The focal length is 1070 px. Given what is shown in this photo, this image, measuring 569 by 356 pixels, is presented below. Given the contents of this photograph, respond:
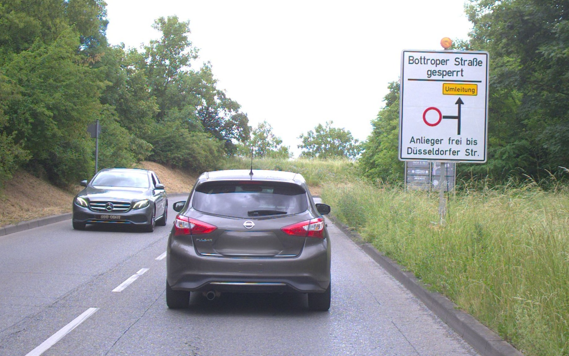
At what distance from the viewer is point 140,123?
56.7m

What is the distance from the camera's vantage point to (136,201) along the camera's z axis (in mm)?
24799

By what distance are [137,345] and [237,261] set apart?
1808 millimetres

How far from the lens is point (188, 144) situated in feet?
227

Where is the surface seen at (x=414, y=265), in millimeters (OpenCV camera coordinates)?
(1876, 1258, 15469)

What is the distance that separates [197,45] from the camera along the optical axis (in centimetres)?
7940

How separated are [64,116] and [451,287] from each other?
71.6 ft

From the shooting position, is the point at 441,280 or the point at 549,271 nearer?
the point at 549,271

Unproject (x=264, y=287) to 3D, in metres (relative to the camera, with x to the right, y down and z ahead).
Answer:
(-0.20, 1.08, 10.70)

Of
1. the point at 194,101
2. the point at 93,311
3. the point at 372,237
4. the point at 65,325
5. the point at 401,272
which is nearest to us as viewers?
the point at 65,325

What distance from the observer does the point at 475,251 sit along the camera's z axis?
39.3 ft

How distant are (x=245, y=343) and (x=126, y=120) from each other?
4822cm

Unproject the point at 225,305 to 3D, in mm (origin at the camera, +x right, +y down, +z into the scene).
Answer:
(-635, 1360, 11505)

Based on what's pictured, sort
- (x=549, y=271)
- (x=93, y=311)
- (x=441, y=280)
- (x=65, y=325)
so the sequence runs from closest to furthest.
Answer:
(x=549, y=271)
(x=65, y=325)
(x=93, y=311)
(x=441, y=280)

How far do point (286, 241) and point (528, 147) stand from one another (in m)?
20.8

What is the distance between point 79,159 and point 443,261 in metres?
28.9

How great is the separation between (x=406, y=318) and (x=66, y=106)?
21567 mm

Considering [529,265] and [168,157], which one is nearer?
[529,265]

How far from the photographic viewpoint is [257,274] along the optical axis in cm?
1071

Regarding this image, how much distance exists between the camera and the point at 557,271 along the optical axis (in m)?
8.31

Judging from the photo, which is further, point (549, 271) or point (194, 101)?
point (194, 101)

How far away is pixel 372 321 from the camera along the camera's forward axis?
11041mm

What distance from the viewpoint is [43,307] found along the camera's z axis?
1164 centimetres
